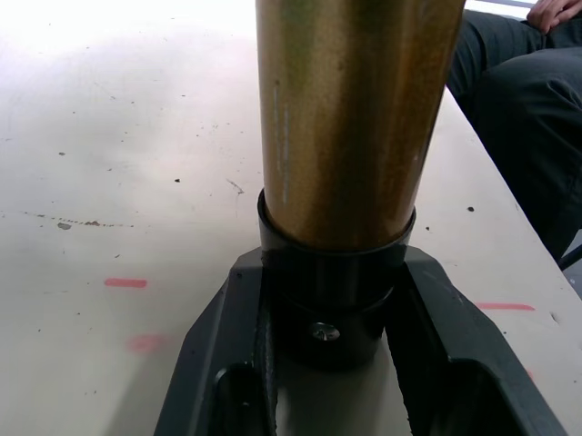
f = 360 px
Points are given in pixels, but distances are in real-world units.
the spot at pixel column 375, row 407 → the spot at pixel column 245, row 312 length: 44 mm
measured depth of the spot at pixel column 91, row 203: 120 mm
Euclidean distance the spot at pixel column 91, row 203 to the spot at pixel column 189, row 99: 75 mm
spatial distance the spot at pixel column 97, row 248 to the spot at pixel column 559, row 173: 436 mm
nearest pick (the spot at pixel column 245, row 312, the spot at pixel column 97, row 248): the spot at pixel column 245, row 312
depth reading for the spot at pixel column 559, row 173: 372 mm
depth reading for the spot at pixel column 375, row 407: 82 mm
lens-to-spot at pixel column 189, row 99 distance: 171 mm
